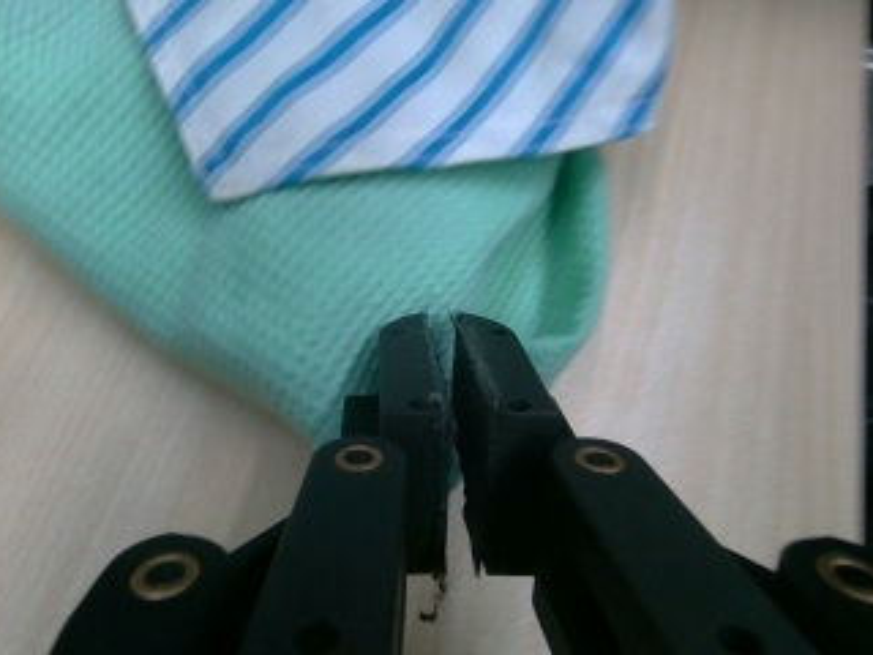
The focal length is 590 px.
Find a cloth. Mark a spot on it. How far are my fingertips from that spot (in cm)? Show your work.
Where the fingertips would meet: pixel (444, 361), depth ≈ 11.2 cm
Cloth: pixel (320, 88), depth ≈ 10.5 cm
Ahead = object depth − fingertip depth = 10.5 − 11.2 = -0.7 cm
Right of the fingertips ≈ -2.3 cm
Down from the fingertips ≈ -4.9 cm
Straight-line distance = √(ahead² + right² + down²) = √((-0.7)² + (-2.3)² + (-4.9)²) = 5.5 cm
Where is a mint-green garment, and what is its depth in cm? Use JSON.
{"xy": [263, 279], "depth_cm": 9.8}
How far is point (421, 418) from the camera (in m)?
0.07
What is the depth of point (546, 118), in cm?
11.0
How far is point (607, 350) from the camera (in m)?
0.13
